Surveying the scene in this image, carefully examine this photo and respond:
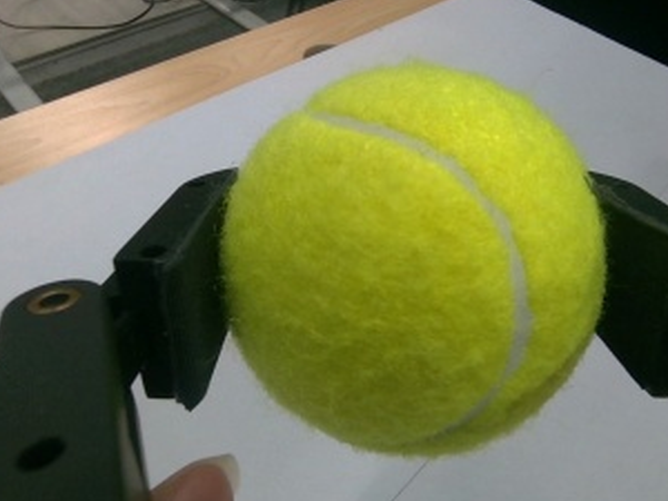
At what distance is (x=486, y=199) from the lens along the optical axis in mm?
63

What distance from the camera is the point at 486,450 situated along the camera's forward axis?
0.754 feet

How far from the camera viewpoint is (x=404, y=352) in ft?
0.226

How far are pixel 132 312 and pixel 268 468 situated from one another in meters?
0.167

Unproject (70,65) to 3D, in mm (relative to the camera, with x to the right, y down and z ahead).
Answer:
(-852, -601, 1623)

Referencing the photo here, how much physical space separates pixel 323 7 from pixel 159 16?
1580 mm

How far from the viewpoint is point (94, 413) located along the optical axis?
2.25 inches

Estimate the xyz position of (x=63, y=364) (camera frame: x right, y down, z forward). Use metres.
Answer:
(-0.034, 0.015, 0.065)

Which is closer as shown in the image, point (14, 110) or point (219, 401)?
point (219, 401)

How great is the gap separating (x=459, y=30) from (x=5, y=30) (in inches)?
72.04

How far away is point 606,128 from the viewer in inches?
15.68

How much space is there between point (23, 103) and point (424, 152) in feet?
5.477

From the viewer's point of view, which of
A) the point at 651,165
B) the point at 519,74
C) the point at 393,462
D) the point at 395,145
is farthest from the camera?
the point at 519,74

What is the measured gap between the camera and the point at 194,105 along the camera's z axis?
0.386m

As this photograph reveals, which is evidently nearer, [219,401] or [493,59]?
[219,401]

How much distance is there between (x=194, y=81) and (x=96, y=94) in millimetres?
82

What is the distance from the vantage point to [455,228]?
63 mm

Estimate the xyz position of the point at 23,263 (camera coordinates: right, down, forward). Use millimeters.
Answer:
(-176, 8, 288)

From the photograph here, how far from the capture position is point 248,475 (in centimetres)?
22.0

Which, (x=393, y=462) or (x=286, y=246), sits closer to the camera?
(x=286, y=246)

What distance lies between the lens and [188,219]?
88 millimetres

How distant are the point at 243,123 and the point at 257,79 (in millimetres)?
62

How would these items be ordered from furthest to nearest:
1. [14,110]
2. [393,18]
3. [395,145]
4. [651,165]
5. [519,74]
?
[14,110], [393,18], [519,74], [651,165], [395,145]
